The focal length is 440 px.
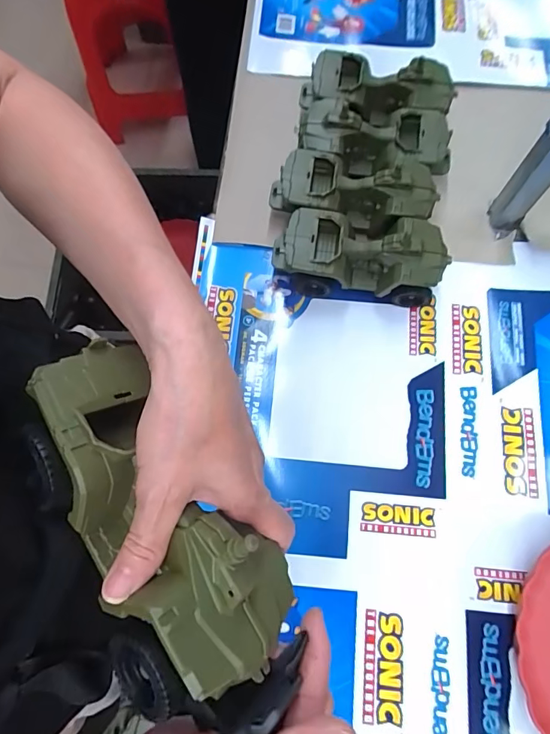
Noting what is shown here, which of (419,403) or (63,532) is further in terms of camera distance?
(419,403)

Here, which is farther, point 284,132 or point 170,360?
point 284,132

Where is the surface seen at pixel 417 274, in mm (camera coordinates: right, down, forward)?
(151, -98, 473)

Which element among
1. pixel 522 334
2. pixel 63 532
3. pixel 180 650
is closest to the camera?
pixel 180 650

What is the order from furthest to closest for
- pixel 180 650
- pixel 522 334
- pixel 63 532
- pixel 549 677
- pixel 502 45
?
pixel 502 45, pixel 522 334, pixel 549 677, pixel 63 532, pixel 180 650

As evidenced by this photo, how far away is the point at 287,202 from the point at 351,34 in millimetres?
360

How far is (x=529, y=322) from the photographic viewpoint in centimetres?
52.4

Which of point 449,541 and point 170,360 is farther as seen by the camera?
point 449,541

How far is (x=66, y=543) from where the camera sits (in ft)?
0.836

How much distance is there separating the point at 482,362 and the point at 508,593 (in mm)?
240

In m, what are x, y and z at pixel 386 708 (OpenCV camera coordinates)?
(0.105, 0.322, 0.419)

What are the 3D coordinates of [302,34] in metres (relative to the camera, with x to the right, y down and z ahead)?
(0.041, -0.494, 0.661)

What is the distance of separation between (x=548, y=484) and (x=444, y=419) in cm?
12.5

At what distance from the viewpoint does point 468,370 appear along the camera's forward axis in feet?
1.666

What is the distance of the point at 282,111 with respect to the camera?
2.282ft

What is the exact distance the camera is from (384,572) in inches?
17.78

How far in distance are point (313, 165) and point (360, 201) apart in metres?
0.070

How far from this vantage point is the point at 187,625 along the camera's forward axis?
192 millimetres

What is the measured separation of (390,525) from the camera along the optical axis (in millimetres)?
464

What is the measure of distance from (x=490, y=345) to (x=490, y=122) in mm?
382

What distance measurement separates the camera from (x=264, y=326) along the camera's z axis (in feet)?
1.750

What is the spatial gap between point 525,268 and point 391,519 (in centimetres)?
34.6

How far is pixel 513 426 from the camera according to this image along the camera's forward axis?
1.607 ft
